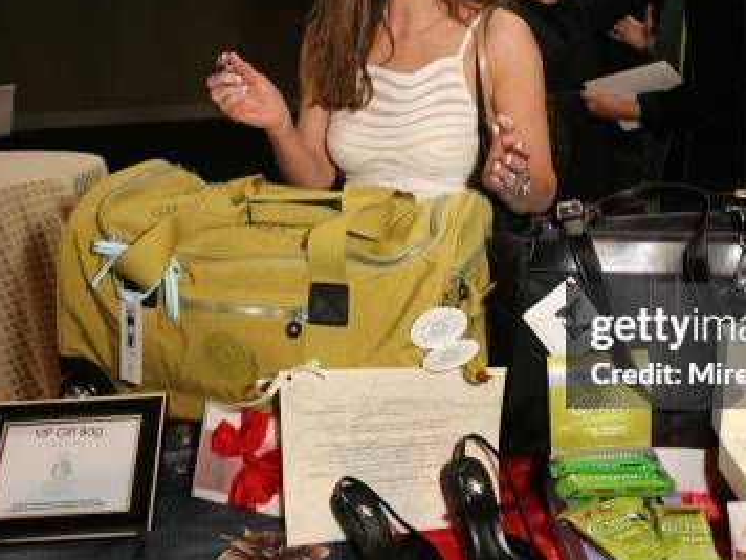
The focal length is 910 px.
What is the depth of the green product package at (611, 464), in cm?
96.3
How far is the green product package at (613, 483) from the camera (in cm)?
92.4
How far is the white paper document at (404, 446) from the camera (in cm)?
98.7
